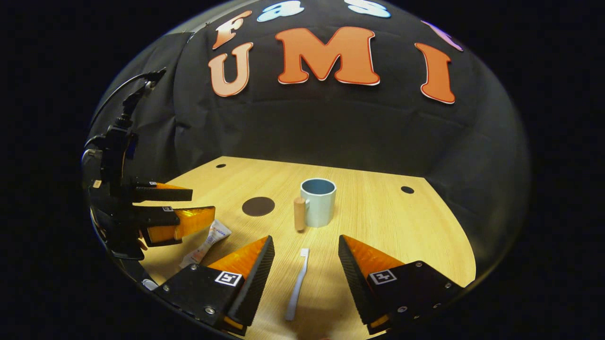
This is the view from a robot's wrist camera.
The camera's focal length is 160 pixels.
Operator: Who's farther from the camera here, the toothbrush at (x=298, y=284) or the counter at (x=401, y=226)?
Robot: counter
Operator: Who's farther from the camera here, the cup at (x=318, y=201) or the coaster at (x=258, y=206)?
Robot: coaster
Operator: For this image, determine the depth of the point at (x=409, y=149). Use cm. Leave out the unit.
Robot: 45.9
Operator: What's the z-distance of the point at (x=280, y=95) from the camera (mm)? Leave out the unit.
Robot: 475
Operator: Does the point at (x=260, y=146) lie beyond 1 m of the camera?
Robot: no
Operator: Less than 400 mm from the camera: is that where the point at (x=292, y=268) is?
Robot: yes
